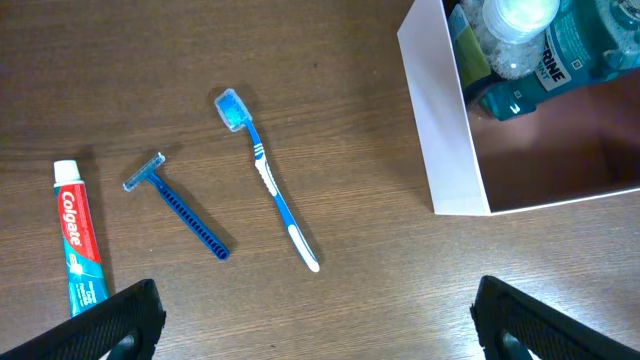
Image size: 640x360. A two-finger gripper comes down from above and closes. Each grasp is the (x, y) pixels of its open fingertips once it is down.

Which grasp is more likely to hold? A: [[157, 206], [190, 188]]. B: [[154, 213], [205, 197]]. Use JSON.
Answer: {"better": "A", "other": "slips"}

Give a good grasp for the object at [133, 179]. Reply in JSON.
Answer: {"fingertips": [[165, 209], [188, 193]]}

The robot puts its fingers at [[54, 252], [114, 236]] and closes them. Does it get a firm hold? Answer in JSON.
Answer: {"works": true}

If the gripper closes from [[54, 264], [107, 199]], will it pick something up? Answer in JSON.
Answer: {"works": true}

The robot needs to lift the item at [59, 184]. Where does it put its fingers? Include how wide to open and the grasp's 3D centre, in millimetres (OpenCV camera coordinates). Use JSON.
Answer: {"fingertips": [[59, 236], [108, 228]], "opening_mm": 43, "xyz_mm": [-217, 48, 293]}

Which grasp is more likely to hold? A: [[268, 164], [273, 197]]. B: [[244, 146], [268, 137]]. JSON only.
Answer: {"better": "B", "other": "too_narrow"}

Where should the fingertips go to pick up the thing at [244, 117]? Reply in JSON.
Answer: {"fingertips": [[256, 189], [285, 172]]}

